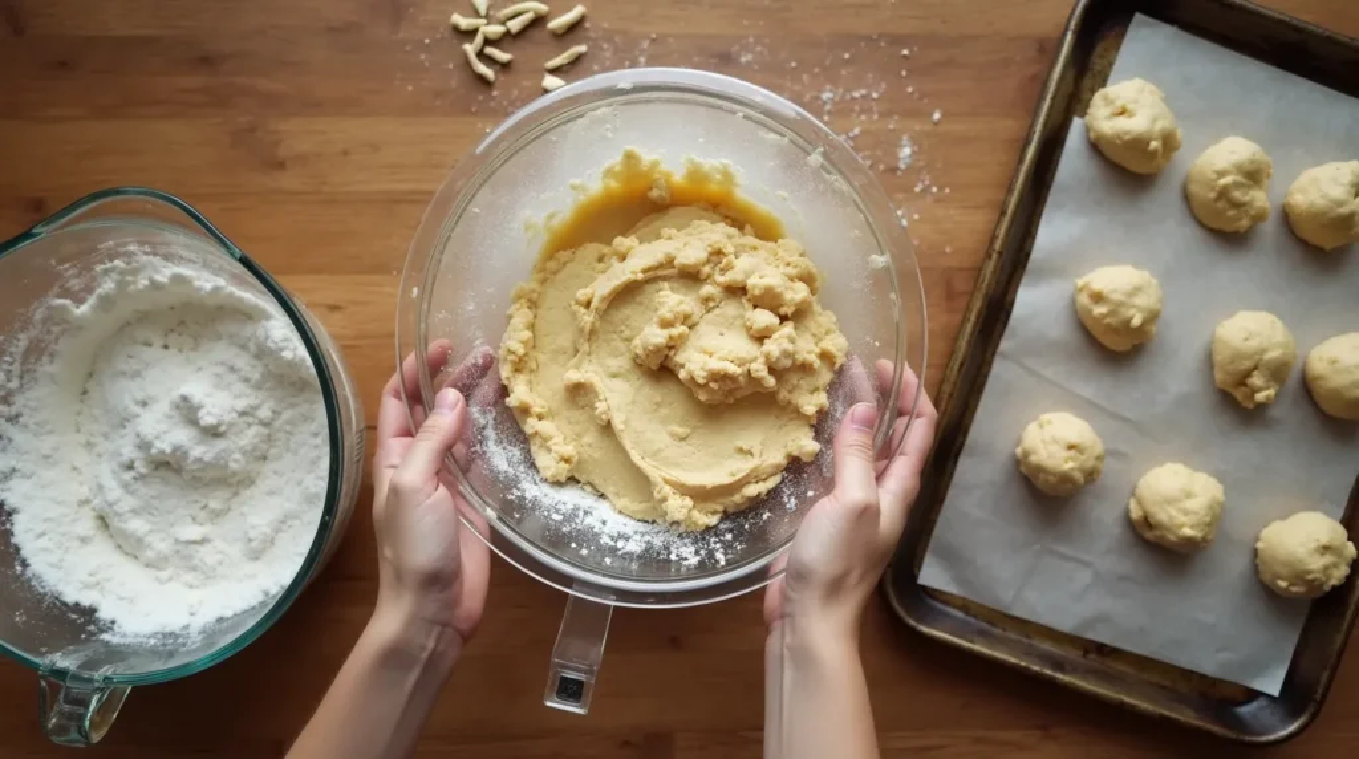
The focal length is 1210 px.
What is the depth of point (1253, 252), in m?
0.70
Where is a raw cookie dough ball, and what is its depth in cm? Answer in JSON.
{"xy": [1252, 357], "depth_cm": 67.2}
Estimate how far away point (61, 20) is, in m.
0.68
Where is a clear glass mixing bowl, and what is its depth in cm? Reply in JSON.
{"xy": [506, 254], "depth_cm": 65.1}
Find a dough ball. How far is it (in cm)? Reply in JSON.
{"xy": [1132, 125], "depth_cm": 66.3}
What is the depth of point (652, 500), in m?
0.64
